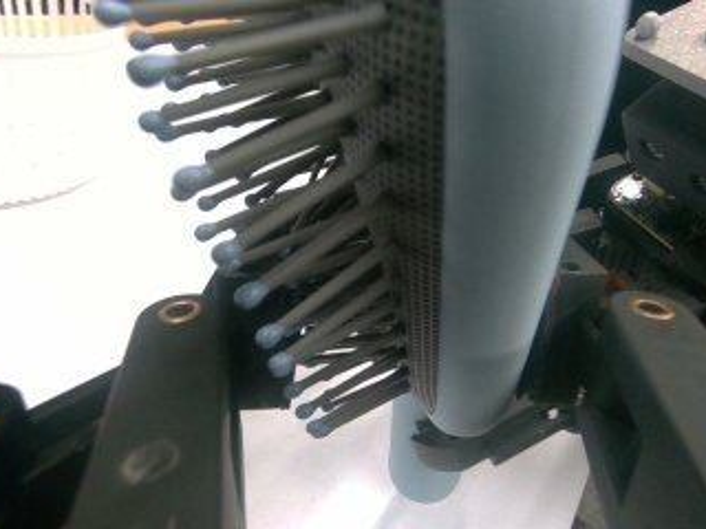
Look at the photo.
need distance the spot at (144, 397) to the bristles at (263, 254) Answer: About 2.6 cm
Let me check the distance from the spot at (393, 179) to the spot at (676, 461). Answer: About 4.9 cm
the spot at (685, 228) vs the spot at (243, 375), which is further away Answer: The spot at (685, 228)
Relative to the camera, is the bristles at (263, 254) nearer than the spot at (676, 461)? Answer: No
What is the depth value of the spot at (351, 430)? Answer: About 23.6 cm
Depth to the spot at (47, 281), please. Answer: About 24.1 cm
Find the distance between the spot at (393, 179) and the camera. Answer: About 6.7 cm
